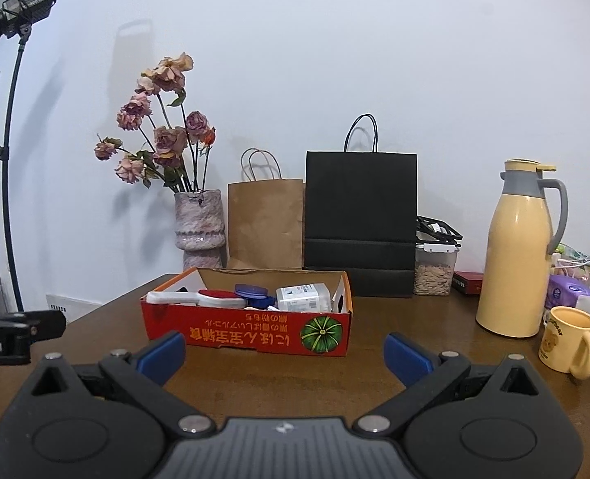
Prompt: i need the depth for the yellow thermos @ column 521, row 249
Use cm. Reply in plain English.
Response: The yellow thermos @ column 521, row 249 lies at roughly 41.0 cm from the camera.

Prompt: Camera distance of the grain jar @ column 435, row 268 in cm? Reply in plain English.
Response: The camera sees the grain jar @ column 435, row 268 at a depth of 65.6 cm.

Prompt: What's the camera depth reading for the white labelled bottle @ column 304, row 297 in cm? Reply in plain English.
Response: The white labelled bottle @ column 304, row 297 is at a depth of 46.9 cm.

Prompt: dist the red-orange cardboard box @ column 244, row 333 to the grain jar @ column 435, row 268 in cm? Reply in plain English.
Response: Between the red-orange cardboard box @ column 244, row 333 and the grain jar @ column 435, row 268, the distance is 46.9 cm.

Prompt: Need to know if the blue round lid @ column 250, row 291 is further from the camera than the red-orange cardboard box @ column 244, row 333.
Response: yes

